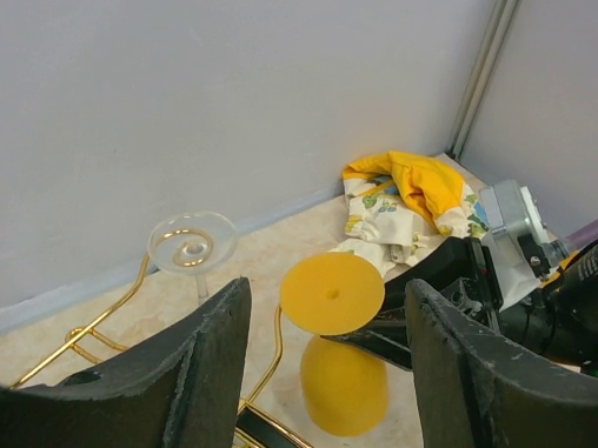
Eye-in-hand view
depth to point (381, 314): 32.9 centimeters
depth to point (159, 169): 60.7 centimeters
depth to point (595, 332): 30.9 centimeters
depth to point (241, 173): 69.1 centimeters
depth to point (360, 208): 72.5 centimeters
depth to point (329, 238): 73.3 centimeters
